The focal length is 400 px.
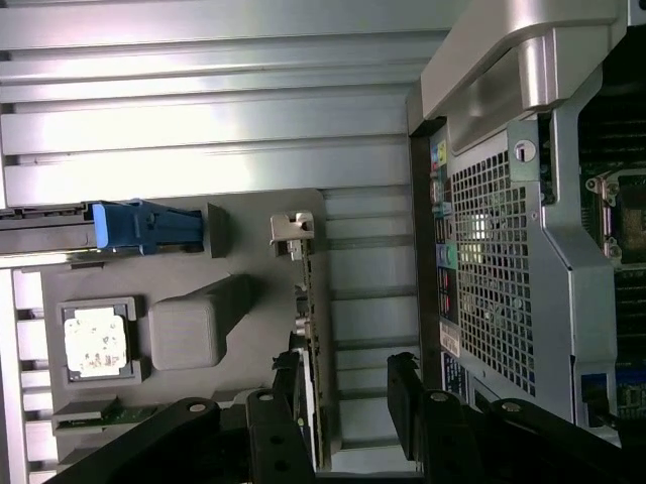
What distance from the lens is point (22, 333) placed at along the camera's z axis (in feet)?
1.017

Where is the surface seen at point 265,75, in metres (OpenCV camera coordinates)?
(-0.043, -0.133, 0.306)

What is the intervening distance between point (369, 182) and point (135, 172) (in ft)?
0.597

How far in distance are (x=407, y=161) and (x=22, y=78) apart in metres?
0.308

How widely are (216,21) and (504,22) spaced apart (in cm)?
23.4

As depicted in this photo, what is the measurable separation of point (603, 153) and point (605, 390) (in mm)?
218

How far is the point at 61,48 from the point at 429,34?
0.942 feet

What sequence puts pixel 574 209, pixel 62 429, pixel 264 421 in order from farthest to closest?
1. pixel 62 429
2. pixel 574 209
3. pixel 264 421

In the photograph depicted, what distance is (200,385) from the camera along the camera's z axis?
11.93 inches

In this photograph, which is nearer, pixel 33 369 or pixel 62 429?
pixel 62 429

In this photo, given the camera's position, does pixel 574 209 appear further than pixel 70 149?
No

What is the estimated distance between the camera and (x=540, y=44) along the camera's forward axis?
0.481ft

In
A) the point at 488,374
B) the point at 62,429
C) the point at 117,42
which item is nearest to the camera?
the point at 488,374

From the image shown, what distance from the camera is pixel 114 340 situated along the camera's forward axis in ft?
0.934

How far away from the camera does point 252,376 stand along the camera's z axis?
0.304m

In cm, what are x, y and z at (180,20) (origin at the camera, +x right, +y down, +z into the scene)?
(-11.0, -17.6, 30.5)

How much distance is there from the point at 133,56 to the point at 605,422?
14.42 inches

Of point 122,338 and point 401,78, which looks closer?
point 122,338

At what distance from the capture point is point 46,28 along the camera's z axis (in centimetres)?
30.6

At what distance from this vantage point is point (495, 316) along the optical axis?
20.6 centimetres

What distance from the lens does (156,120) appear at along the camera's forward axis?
30.6 cm

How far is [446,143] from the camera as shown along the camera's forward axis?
26.1cm

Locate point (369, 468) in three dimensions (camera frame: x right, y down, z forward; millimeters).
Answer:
(38, 175, 311)
